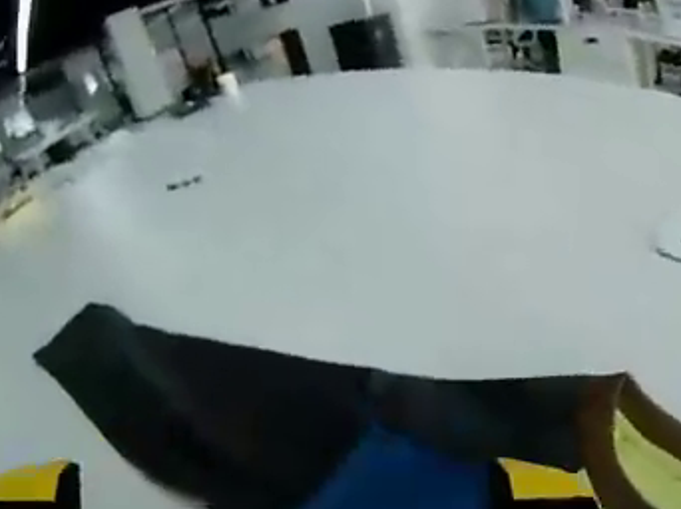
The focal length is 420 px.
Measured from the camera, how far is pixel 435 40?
2562 mm

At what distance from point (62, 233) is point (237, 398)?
588mm

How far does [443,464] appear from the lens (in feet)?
0.590

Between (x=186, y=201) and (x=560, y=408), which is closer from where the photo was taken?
(x=560, y=408)

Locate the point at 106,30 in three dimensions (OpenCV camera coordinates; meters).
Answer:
(-3.146, -3.268, 4.684)

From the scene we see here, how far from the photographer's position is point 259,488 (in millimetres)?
187

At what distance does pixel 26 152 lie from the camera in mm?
4458

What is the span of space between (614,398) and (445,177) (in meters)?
0.321

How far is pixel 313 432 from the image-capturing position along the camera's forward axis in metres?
0.212

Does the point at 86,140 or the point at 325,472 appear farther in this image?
the point at 86,140

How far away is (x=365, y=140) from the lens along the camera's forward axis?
2.037 ft

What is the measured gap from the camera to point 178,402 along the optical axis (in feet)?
0.809

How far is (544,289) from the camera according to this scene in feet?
0.901

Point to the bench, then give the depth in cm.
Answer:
(451, 233), 36.0 cm

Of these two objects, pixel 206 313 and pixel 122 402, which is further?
pixel 206 313

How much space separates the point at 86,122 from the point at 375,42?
439.9 centimetres

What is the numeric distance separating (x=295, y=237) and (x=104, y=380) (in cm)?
22.3

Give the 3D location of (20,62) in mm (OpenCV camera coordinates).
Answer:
(-4127, -2726, 4022)
